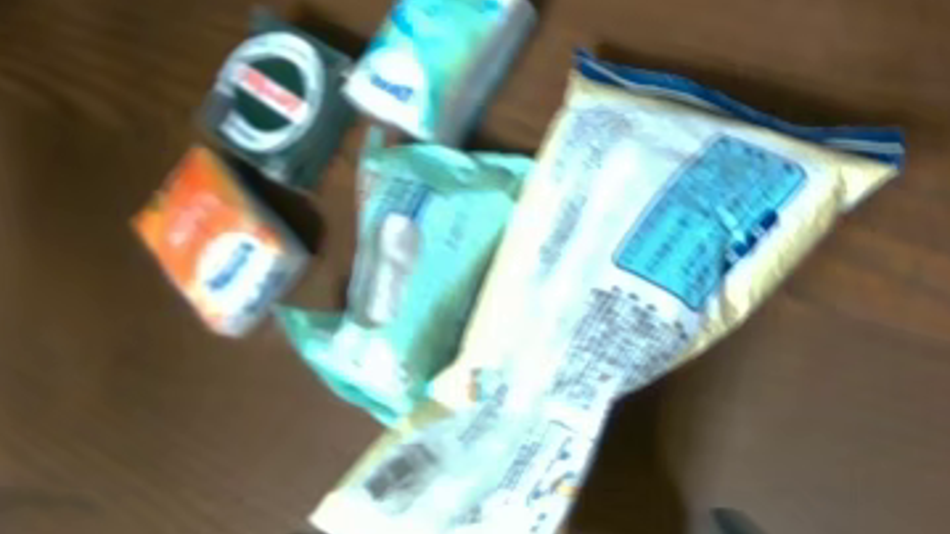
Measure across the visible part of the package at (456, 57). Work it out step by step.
True size ≈ 5.1 cm
Edge pixels: (390, 18), (497, 81)
Apparent size = √((497 − 390)² + (81 − 18)²) = 124 px
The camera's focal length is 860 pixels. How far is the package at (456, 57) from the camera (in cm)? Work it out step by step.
Distance from the camera = focal length × true size / apparent size = 860 × 5.1 / 124 = 35.4 cm
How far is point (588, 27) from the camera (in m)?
0.360
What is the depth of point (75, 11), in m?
0.478
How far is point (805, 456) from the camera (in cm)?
30.0
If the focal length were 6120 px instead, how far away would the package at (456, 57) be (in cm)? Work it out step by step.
Distance from the camera = focal length × true size / apparent size = 6120 × 5.1 / 124 = 251.7 cm
